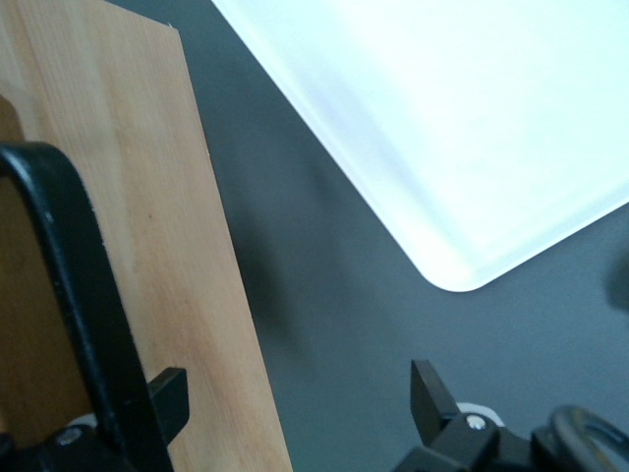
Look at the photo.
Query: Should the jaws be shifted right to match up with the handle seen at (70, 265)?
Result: no
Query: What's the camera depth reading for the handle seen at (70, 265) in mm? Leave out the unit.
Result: 84
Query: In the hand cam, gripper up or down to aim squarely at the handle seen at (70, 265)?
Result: up
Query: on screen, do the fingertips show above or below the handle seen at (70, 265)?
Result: below
